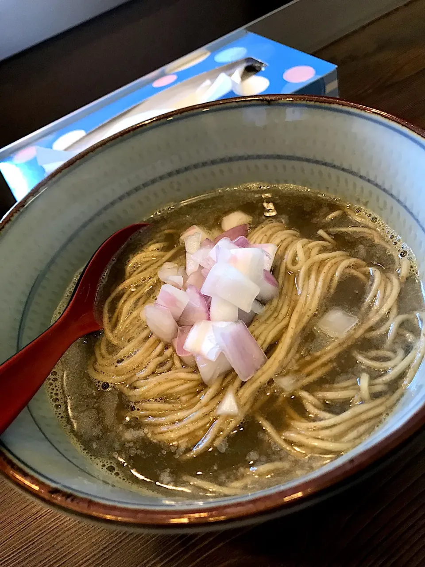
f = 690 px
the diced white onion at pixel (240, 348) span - 0.8 in
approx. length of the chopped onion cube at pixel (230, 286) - 0.8 in
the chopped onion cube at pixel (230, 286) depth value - 9.9 in
